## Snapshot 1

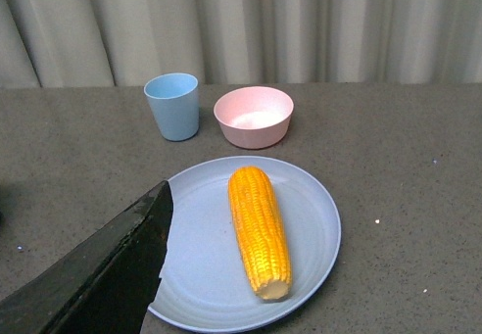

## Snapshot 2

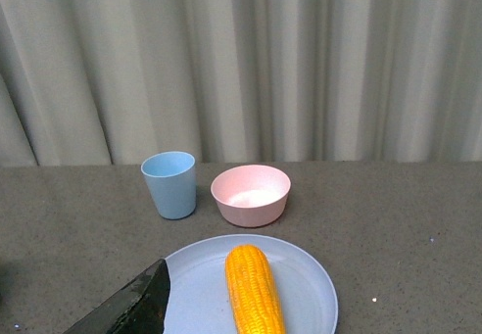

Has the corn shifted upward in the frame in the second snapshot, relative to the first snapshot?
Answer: no
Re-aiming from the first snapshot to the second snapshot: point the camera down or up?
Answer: up
